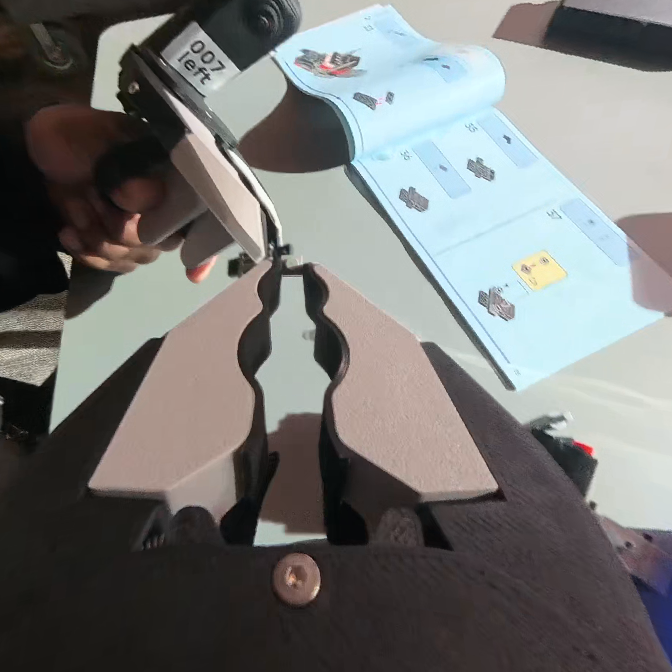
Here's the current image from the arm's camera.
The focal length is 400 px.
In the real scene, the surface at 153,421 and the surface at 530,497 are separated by 6.6 cm, point to point.
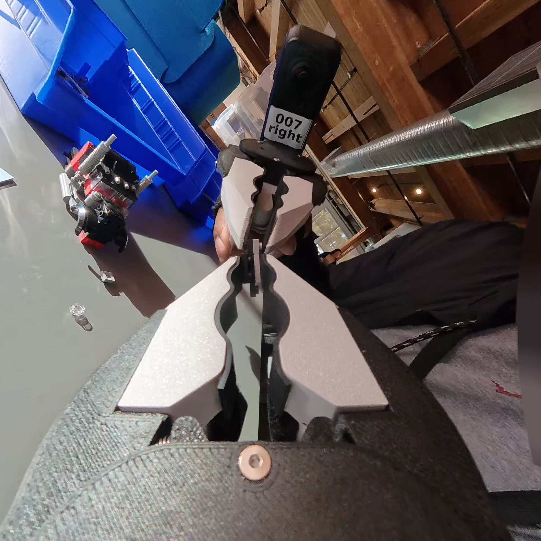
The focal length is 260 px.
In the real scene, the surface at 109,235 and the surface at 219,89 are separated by 62.2 cm, point to point.
